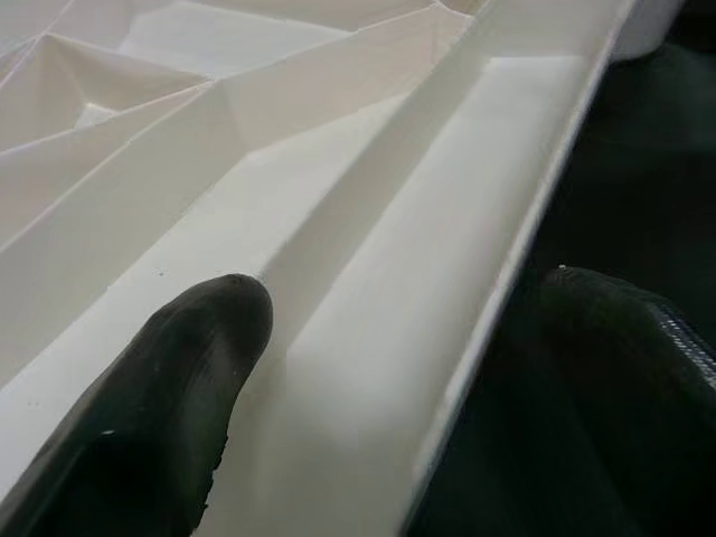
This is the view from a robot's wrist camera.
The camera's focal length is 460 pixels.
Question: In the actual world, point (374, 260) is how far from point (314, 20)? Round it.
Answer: 14 cm

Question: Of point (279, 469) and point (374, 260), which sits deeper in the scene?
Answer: point (374, 260)

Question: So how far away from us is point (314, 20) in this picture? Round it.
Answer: 21 cm

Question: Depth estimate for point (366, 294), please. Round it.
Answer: 14 cm

